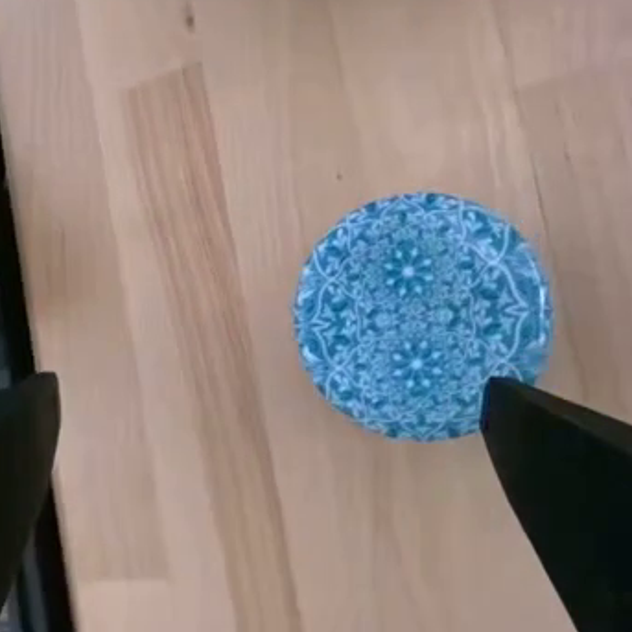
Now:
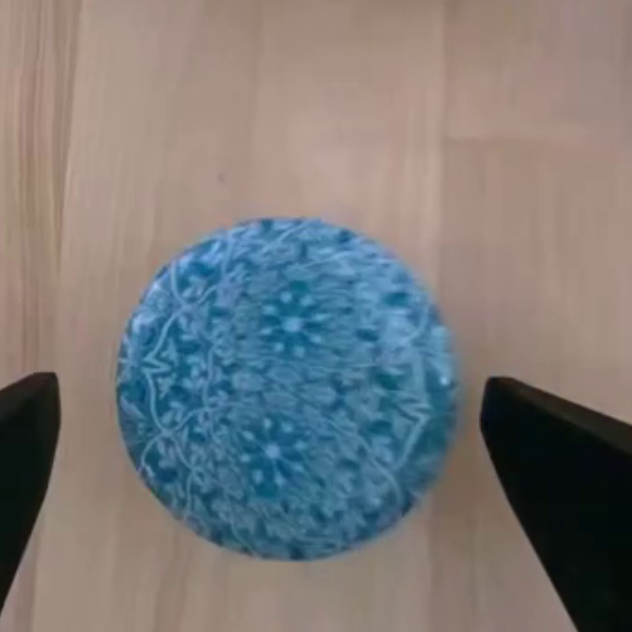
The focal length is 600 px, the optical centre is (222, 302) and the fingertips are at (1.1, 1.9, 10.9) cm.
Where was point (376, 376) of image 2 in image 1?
[480, 293]
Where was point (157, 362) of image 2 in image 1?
[320, 321]
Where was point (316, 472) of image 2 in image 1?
[451, 371]
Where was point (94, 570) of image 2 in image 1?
[317, 482]
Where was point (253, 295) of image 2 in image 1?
[375, 259]
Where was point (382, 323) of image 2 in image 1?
[473, 253]
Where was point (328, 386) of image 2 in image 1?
[446, 308]
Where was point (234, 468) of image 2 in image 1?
[392, 381]
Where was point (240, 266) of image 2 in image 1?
[360, 241]
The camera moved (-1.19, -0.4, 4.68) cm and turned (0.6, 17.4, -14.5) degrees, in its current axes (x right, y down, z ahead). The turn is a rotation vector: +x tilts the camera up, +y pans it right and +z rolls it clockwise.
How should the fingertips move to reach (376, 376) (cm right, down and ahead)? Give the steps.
Same point in image 1: (480, 293)
Lens distortion: small
Without the rotation = (480, 293) rotated by (-0.6, -17.4, 14.5) degrees = (279, 338)
Shift in x = 279 - 376 = -97 px
Pixels from centre = 279 - 222 = 57 px
Depth = (focal length · move right - pixels from centre · move ahead) / shift = (600 · (-1.19) - 57 · 4.68) / (-97) = (-714 - 266.76) / (-97) = -980.76 / (-97) = 10.1 cm
Right of the camera = (x - centre x) · depth / focal length = (376 - 222) · 10.1 / 600 = 2.6 cm
Down from the camera = (y - centre y) · depth / focal length = (376 - 302) · 10.1 / 600 = 1.2 cm
Offset = (right, down, depth) - fingertips = (2.6, 1.2, 10.1) - (1.1, 1.9, 10.9) = (1.5, -0.7, -0.8) cm
Between the fingers? yes
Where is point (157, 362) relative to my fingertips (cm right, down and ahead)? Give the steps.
Same point in image 1: (320, 321)
Lens distortion: small
Without the rotation = (320, 321) rotated by (-0.6, -17.4, 14.5) degrees = (130, 328)
Shift in y = 328 - 362 = -34 px
Pixels from centre = 328 - 302 = 26 px
Depth = (focal length · move down - pixels from centre · move ahead) / shift = (600 · (-0.4) - 26 · 4.68) / (-34) = (-240 - 121.68) / (-34) = -361.68 / (-34) = 10.6 cm
Right of the camera = (x - centre x) · depth / focal length = (157 - 222) · 10.6 / 600 = -1.1 cm
Down from the camera = (y - centre y) · depth / focal length = (362 - 302) · 10.6 / 600 = 1.1 cm
Offset = (right, down, depth) - fingertips = (-1.1, 1.1, 10.6) - (1.1, 1.9, 10.9) = (-2.2, -0.8, -0.3) cm
Between the fingers? maybe
